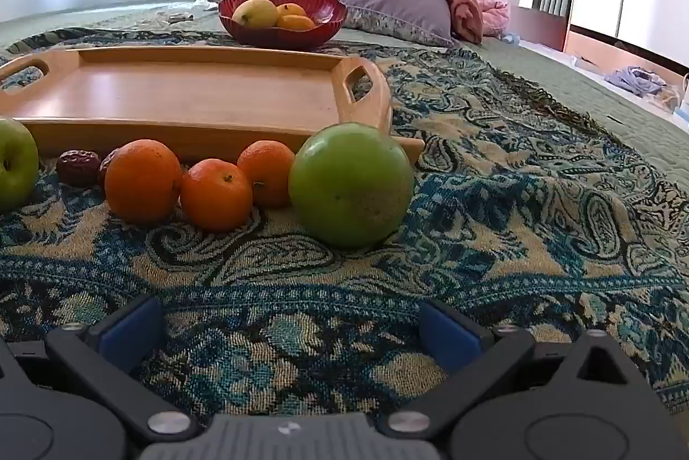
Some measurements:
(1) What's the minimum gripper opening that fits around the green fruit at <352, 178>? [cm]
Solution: Around 5.5 cm, I'd say.
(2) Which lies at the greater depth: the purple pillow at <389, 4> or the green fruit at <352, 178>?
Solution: The purple pillow is deeper.
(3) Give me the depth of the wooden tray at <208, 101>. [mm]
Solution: It's about 331 mm away.
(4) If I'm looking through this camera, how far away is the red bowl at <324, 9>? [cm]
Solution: About 67.1 cm from the camera.
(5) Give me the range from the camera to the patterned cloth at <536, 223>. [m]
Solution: Maybe 0.205 m.
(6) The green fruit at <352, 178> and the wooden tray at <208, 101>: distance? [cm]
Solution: Around 20.2 cm.
